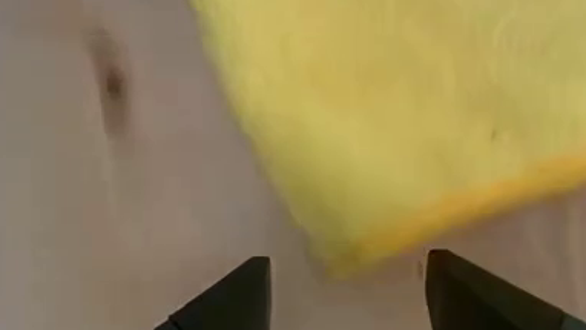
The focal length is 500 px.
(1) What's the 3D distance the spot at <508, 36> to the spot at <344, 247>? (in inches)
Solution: ~2.6 inches
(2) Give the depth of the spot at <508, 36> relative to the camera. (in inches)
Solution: It's about 4.9 inches away.
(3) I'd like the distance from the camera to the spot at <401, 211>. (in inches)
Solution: Roughly 4.6 inches from the viewpoint.
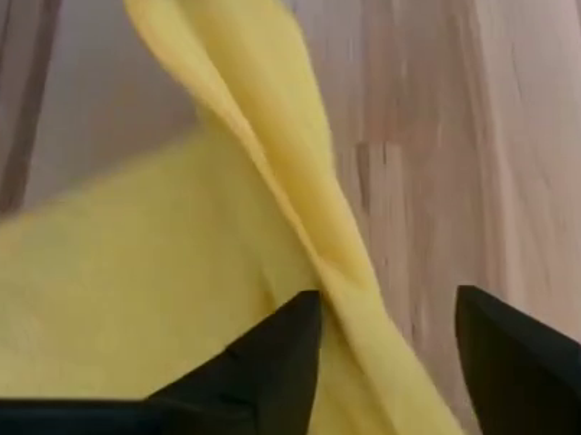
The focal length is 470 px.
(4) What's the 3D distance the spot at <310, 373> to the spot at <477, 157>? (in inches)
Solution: ~5.0 inches
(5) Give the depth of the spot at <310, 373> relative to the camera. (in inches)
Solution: It's about 3.5 inches away.
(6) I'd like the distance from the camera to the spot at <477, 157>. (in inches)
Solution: Roughly 7.1 inches from the viewpoint.
